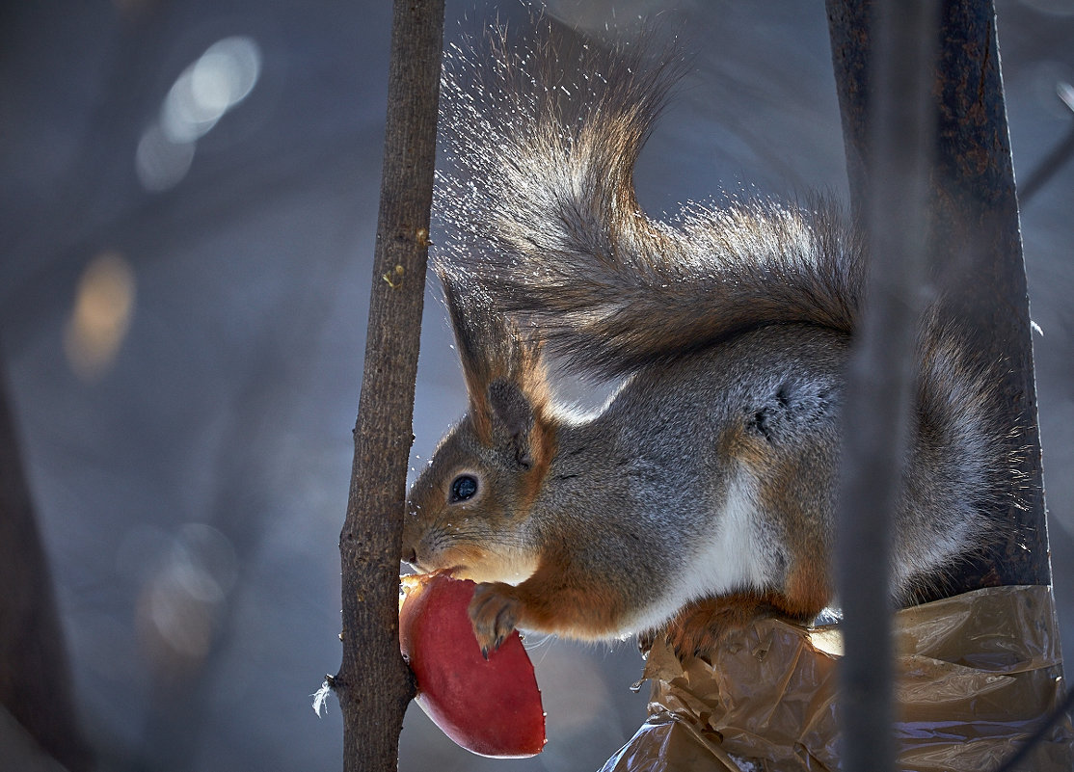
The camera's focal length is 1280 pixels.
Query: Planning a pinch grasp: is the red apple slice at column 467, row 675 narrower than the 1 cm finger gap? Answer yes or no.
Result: no
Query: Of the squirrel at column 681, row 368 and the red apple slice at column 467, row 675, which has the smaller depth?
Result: the red apple slice
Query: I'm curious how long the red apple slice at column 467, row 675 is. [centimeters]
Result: approximately 6.0 cm
